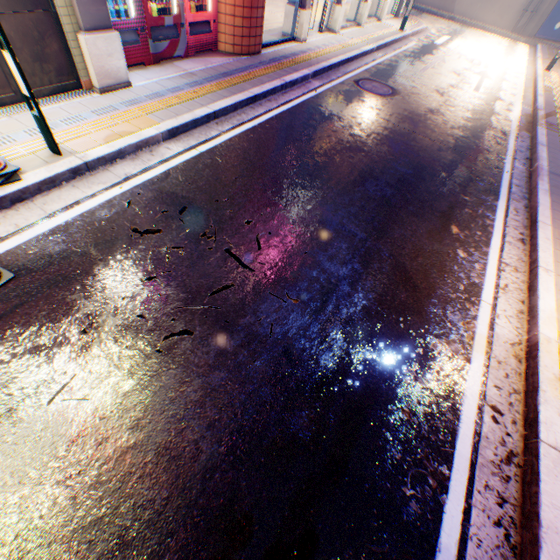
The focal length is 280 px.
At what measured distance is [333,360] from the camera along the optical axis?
2.98 meters

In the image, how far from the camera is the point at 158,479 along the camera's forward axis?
2152 millimetres

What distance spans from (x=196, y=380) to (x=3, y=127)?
193 inches

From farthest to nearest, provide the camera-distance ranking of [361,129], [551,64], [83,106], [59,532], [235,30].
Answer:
[551,64] > [235,30] > [361,129] > [83,106] > [59,532]

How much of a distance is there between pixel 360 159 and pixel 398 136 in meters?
1.85

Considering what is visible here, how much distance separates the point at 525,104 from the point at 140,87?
1297 cm

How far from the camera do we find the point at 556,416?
277 centimetres

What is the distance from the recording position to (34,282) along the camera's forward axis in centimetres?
298

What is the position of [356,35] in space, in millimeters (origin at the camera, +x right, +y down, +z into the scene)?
(3271, -10447, 11961)

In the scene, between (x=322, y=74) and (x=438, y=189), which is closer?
(x=438, y=189)

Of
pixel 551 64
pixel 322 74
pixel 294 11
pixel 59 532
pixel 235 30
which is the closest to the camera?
pixel 59 532

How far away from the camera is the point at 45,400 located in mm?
2350

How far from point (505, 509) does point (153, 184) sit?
547cm

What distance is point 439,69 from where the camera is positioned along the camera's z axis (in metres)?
11.5

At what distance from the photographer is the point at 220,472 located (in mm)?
2240

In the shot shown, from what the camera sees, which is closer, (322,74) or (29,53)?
(29,53)

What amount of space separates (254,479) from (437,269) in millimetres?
3595

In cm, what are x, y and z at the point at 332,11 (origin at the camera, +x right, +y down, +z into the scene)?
(204, -1048, 1095)

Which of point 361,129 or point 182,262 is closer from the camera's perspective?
point 182,262

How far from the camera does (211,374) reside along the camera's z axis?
270 centimetres

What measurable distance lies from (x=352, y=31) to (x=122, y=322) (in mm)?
15446

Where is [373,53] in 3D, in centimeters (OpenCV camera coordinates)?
(375, -910, 1127)

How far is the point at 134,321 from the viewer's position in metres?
2.89
